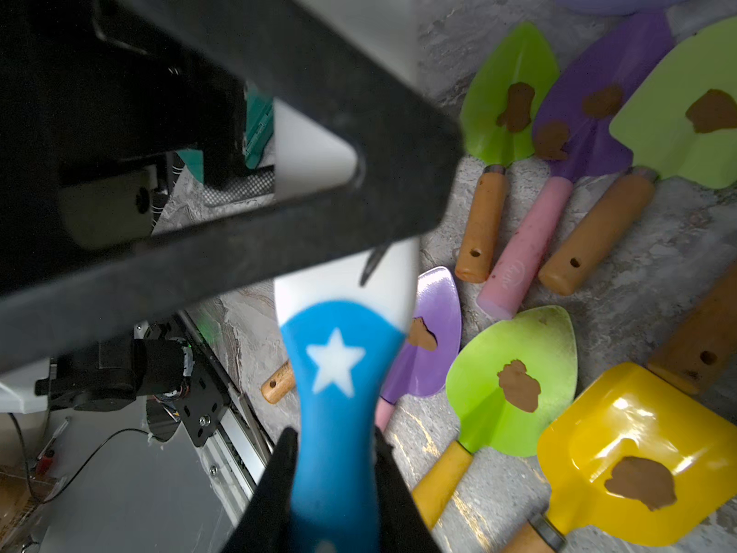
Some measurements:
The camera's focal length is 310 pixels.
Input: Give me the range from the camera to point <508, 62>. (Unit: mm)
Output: 268
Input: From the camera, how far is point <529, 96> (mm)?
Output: 264
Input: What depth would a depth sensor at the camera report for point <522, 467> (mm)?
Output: 227
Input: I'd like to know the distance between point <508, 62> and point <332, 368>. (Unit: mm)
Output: 299
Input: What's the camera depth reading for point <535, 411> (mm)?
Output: 225
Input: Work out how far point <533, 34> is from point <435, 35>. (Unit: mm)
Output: 100
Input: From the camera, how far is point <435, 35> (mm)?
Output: 320
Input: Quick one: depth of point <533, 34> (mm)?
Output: 260
